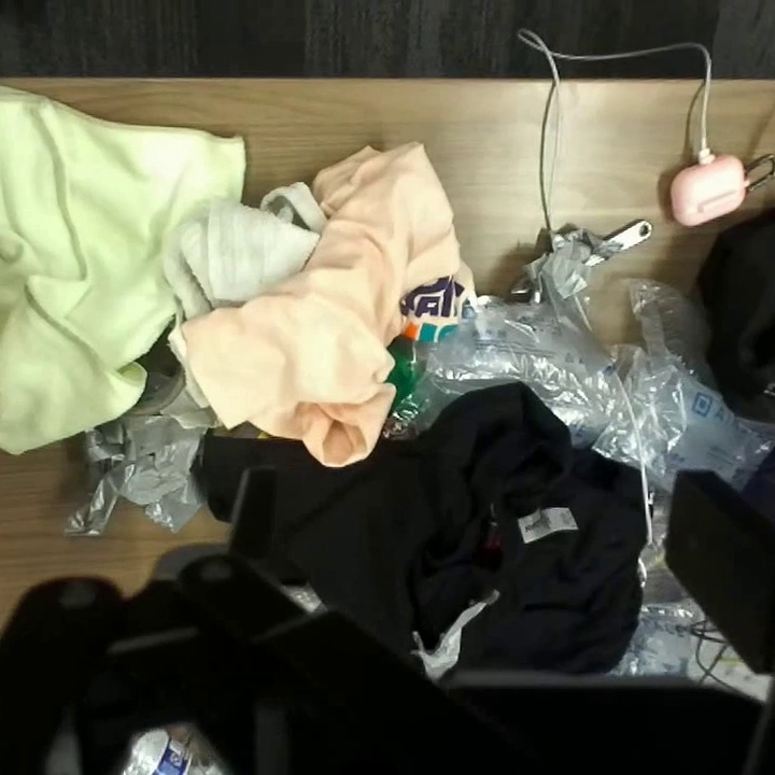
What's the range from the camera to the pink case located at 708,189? 27.8 in
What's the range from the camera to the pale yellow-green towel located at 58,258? 23.6 in
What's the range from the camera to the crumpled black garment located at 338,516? 25.2 in
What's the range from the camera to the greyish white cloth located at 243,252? 24.5 in
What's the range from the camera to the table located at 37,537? 27.6 in
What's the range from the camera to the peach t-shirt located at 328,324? 22.8 in
